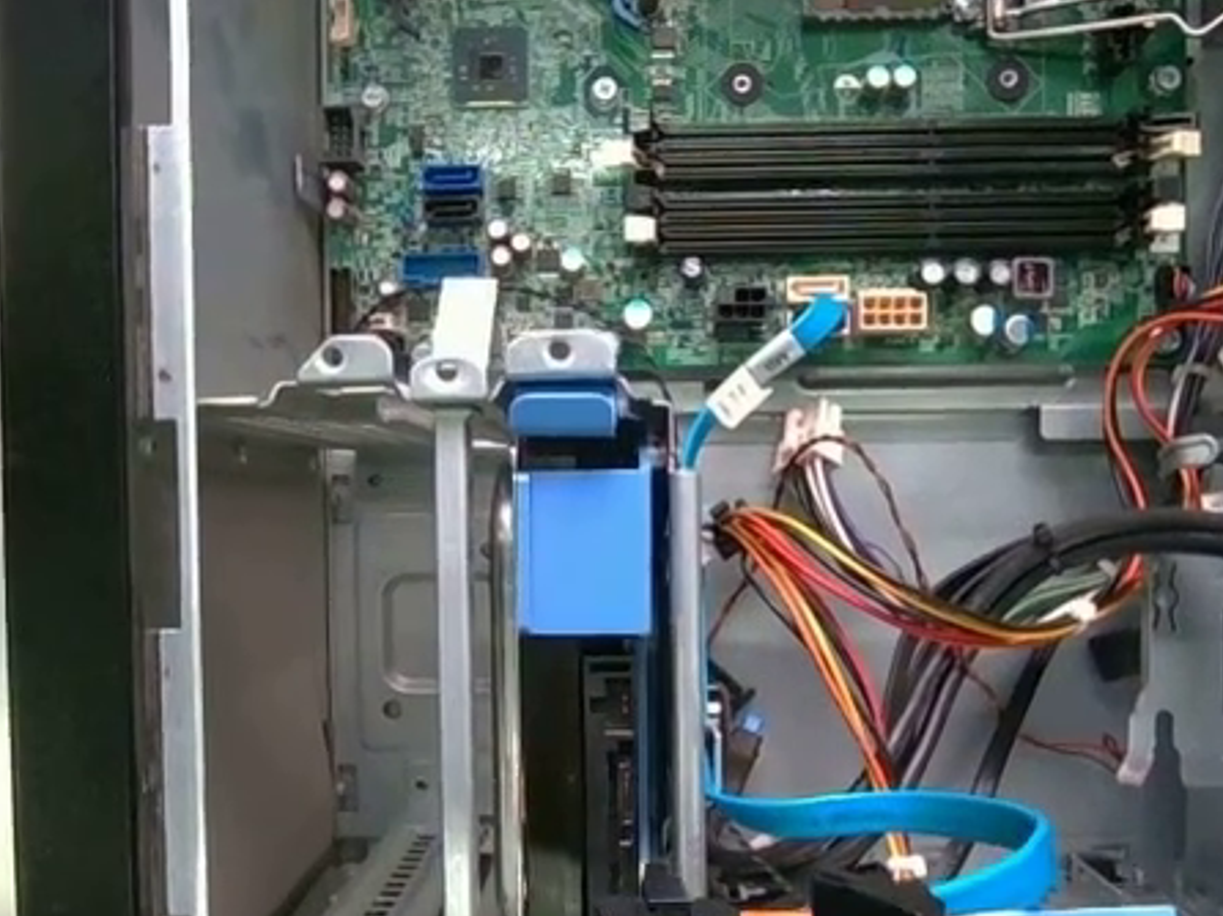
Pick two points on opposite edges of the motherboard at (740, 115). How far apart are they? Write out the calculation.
Physical size ≈ 23.6 cm
Opposite edges: (327, 115), (1183, 115)
Apparent size = 1183 − 327 = 856 px
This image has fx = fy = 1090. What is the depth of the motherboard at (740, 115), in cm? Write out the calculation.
Distance from the camera = focal length × physical size / apparent size = 1090 × 23.6 / 856 = 30.1 cm
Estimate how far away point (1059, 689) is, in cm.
32.3
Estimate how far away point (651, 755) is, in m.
0.18
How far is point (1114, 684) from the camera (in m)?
0.32
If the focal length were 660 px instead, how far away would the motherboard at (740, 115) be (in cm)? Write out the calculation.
Distance from the camera = focal length × physical size / apparent size = 660 × 23.6 / 856 = 18.2 cm
